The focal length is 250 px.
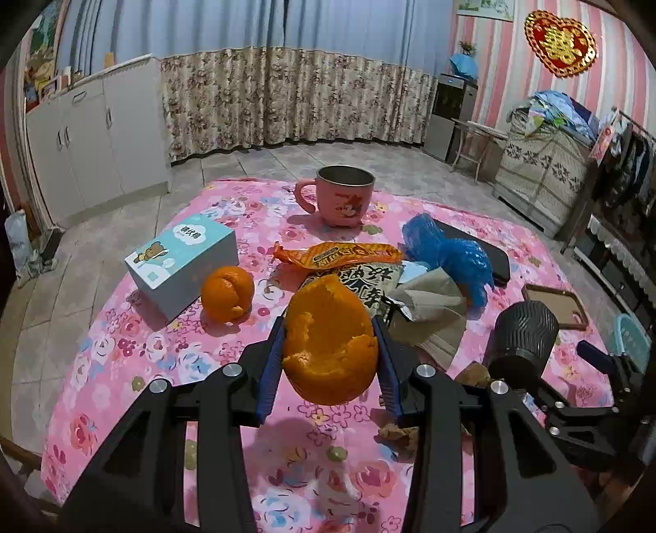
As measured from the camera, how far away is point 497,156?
1.951m

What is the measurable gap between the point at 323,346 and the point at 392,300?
0.102 meters

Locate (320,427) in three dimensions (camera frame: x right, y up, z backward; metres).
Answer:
(-0.005, -0.119, -0.153)

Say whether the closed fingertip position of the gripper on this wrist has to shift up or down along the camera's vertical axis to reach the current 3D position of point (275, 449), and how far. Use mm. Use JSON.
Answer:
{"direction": "down", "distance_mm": 95}

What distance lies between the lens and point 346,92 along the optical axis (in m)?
2.065

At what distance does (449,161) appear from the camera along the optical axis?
95.62 inches

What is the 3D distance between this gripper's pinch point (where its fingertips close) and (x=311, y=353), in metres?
0.037

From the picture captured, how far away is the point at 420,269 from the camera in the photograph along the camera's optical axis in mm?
250

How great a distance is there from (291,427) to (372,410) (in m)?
0.062

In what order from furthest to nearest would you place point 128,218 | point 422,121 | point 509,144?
point 422,121
point 509,144
point 128,218

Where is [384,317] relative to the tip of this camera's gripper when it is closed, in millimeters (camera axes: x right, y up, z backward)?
(44, -9, -57)

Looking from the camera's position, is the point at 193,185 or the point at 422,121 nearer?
the point at 193,185

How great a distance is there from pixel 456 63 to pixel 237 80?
2215 millimetres

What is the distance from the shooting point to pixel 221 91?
61.91 inches

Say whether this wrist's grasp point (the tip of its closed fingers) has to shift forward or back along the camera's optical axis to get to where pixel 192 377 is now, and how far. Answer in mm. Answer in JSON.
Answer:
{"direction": "forward", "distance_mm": 37}

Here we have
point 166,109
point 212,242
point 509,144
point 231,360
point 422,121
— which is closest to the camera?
point 231,360

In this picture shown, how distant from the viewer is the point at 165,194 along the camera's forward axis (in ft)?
4.454

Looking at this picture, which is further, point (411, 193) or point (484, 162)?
point (484, 162)

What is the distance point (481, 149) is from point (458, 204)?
109.5 centimetres

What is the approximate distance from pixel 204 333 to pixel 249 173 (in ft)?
5.392

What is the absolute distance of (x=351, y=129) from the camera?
236.8cm

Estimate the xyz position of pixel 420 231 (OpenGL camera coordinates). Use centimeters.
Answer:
(10.2, 3.2, -26.8)

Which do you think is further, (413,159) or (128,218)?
(413,159)

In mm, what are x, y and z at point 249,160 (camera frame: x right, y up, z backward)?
(-621, 794, -1833)

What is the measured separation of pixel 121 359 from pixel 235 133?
2.171 m

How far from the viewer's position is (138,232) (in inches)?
40.94

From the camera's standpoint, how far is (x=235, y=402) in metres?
0.063
